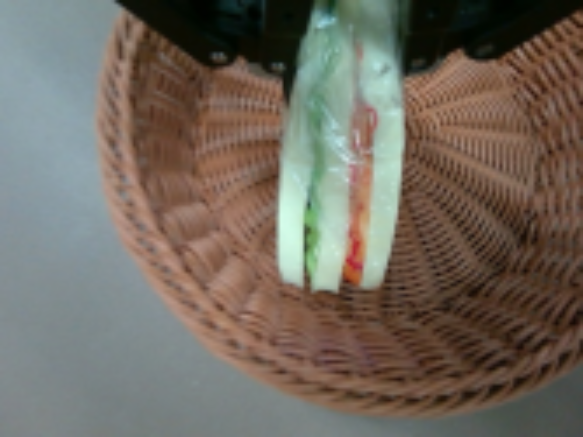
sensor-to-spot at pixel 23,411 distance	18.7cm
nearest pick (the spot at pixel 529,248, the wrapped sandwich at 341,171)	the wrapped sandwich at 341,171
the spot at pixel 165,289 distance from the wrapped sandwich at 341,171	8.9cm
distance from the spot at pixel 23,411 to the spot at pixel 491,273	27.0cm
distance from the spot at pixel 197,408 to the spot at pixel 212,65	17.5cm
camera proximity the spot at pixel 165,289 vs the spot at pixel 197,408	the spot at pixel 165,289
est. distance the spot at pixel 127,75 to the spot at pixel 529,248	23.9cm
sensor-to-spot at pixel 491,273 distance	20.7cm
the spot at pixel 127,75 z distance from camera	16.8cm
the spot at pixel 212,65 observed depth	11.5cm
